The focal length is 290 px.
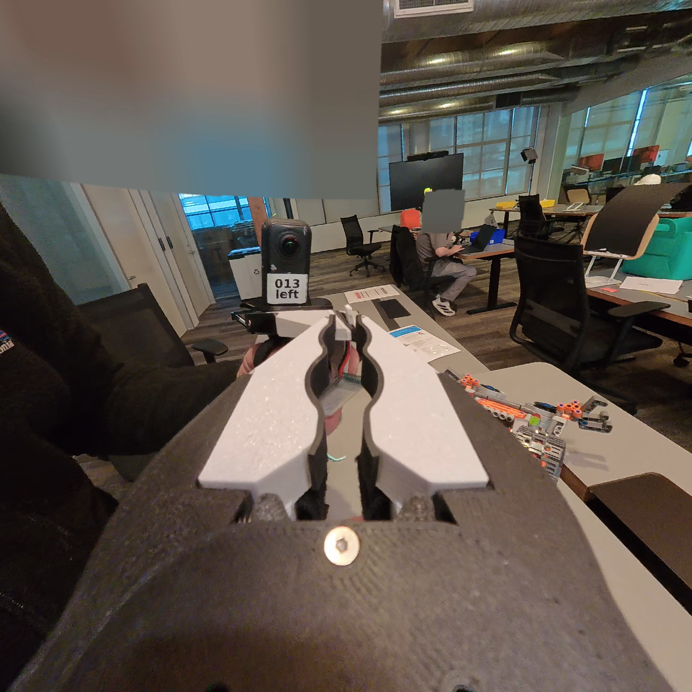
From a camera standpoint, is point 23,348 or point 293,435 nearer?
point 293,435

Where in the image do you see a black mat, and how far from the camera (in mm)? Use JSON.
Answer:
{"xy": [644, 505], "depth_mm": 335}

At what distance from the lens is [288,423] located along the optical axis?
0.252ft

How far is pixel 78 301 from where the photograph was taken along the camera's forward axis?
2566mm

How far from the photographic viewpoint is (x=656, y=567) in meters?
0.292

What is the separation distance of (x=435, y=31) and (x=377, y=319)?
127.24 inches

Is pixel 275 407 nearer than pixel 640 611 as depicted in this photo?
Yes

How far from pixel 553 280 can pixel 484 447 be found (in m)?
1.682

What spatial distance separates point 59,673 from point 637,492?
0.514 meters

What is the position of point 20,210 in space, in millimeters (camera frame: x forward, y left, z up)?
(2159, 2419, 1009)

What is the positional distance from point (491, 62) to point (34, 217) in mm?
6297

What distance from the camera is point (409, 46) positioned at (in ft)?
13.869

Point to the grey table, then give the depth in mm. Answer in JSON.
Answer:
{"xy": [617, 449], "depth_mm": 405}

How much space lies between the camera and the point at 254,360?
24.5cm

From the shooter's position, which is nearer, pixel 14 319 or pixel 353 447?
pixel 14 319

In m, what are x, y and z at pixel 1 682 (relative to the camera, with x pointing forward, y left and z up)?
(0.160, 0.190, -0.186)

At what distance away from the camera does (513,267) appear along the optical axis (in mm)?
4693

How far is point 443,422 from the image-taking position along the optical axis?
7.8 cm

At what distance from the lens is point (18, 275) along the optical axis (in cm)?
24.7
